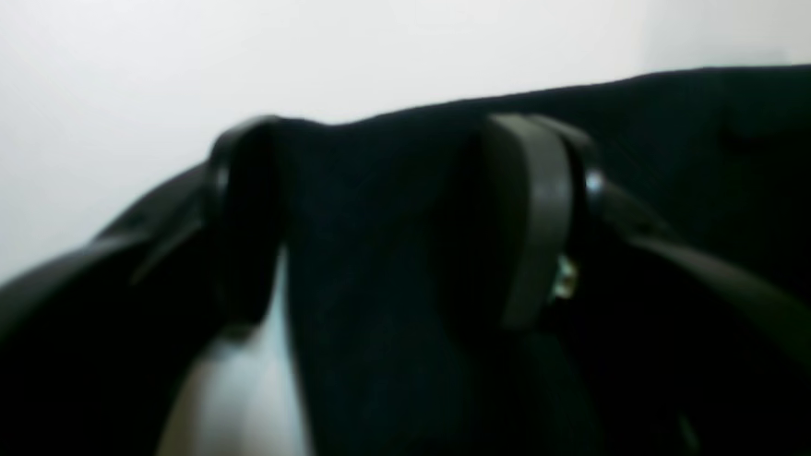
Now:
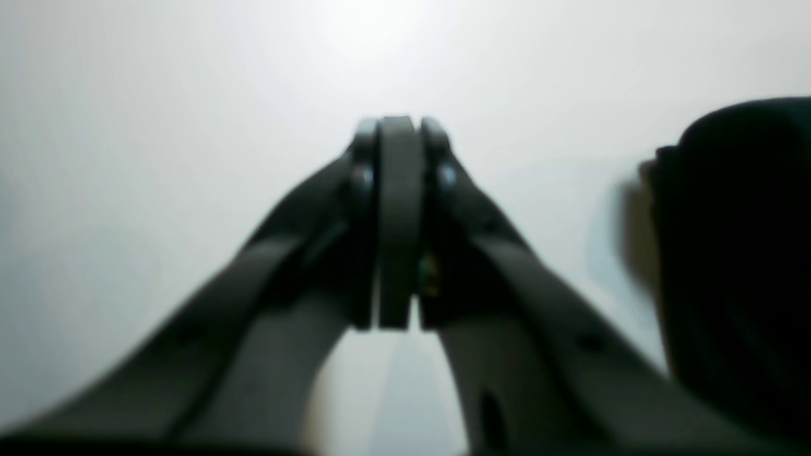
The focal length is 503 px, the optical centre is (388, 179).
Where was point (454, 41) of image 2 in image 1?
out of view
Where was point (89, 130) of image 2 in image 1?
out of view
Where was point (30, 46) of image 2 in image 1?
out of view
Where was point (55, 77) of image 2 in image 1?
out of view
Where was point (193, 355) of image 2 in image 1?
on the gripper
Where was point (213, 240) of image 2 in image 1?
out of view
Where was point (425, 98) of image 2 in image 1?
out of view
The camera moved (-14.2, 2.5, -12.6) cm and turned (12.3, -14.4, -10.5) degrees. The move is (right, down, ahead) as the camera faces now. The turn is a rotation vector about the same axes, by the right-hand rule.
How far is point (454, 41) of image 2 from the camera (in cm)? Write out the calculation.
Match in image 1: out of view, so can't triangulate
Estimated depth ≈ 21.1 cm
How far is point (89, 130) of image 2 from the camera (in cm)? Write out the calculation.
Match in image 1: out of view, so can't triangulate
Estimated depth ≈ 18.1 cm
